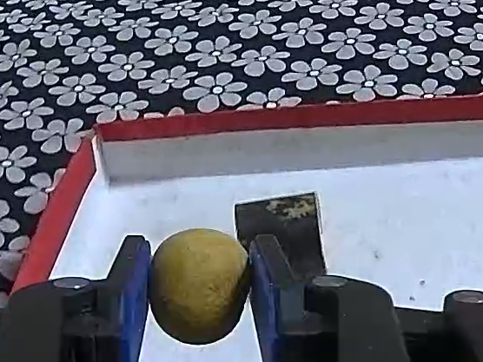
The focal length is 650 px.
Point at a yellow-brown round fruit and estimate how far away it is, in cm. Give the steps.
Pixel: (197, 292)
Edges: (198, 228), (198, 344)
Size in pixels = 344 - 228 = 116 px
True size ~ 2.6 cm
Distance = focal length * true size / size in pixels = 650 * 2.6 / 116 = 14.6 cm
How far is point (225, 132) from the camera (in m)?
0.314
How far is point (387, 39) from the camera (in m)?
0.438
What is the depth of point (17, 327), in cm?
8.6
